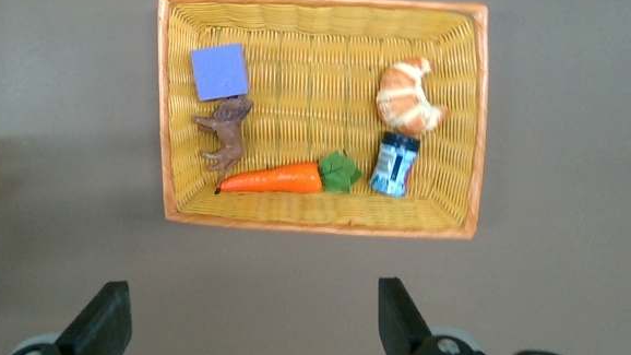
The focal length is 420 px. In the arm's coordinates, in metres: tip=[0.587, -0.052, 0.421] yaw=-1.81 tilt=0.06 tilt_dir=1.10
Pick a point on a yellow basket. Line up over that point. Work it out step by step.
Yellow basket: at (320, 3)
Spot straight below the gripper: (291, 144)
Error right in the image ≈ 0.037 m
Error up in the image ≈ 0.174 m
Image right, in the arm's axes = (cos(yaw), sin(yaw)) = (cos(-1.81), sin(-1.81)) = (-0.237, -0.972)
Image up, in the arm's axes = (-sin(yaw), cos(yaw)) = (0.972, -0.237)
Move = error right × image right + error up × image up = 0.037 × (-0.237, -0.972) + 0.174 × (0.972, -0.237) = (0.160, -0.077) m
Goal = tip + move = (0.587, -0.052) + (0.160, -0.077) = (0.747, -0.129) m
Distance to move = √(0.160² + (-0.077)²) = 0.178 m
Already lined up (within 0.02 m)? 0.178 ≥ 0.02, so no
